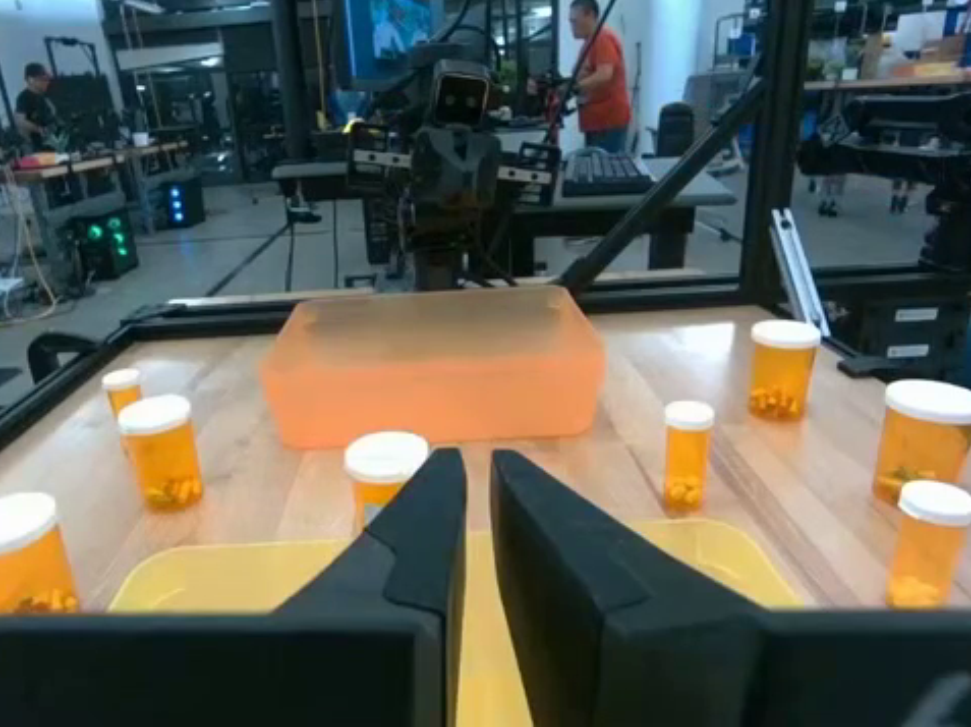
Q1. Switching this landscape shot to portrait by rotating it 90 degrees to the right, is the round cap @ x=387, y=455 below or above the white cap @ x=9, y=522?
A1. Below.

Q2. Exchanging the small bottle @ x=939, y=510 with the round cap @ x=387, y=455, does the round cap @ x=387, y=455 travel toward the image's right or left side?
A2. Right.

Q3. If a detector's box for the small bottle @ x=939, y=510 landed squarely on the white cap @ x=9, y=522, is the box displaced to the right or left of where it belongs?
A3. Left.

